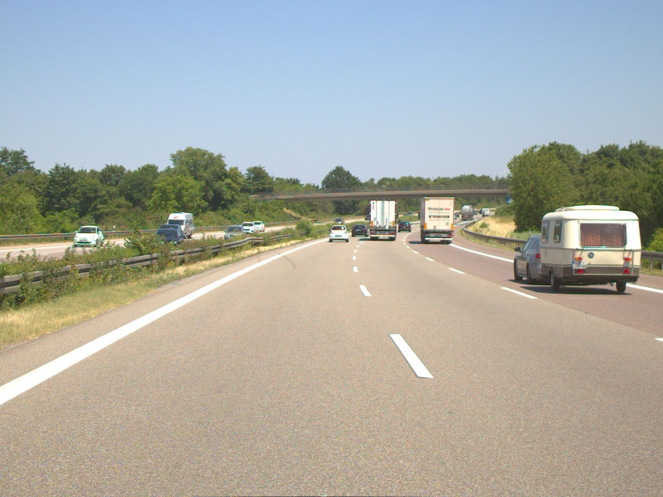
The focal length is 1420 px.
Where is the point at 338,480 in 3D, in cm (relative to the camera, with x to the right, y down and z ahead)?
(4, 142, 873)

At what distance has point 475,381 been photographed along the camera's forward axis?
14416mm

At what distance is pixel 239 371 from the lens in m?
15.0

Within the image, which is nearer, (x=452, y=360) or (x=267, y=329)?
(x=452, y=360)

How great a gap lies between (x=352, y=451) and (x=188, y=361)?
671 cm

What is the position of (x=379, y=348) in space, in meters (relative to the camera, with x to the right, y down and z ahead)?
(0.60, 1.26, 17.88)

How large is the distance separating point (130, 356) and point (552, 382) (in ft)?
16.9

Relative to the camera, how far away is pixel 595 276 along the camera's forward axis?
33.6m

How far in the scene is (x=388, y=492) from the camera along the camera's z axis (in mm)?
8246

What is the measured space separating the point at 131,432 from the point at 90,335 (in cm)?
925

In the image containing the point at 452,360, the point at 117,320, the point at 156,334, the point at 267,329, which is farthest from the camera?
the point at 117,320

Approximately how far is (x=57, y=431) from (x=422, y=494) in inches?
140

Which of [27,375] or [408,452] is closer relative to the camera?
[408,452]

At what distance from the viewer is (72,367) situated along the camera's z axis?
15532 mm

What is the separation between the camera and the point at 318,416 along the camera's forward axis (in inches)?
453

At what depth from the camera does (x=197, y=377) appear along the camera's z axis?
1444 centimetres

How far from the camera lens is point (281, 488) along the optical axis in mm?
8364

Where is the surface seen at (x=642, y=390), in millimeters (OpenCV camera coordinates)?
(3021, 1368, 13830)

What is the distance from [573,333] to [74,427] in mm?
11600

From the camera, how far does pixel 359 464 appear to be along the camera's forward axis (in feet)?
30.1

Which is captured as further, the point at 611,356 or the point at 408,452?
the point at 611,356

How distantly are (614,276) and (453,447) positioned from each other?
80.0 ft

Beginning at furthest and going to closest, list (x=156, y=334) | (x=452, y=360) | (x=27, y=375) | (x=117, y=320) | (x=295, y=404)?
1. (x=117, y=320)
2. (x=156, y=334)
3. (x=452, y=360)
4. (x=27, y=375)
5. (x=295, y=404)
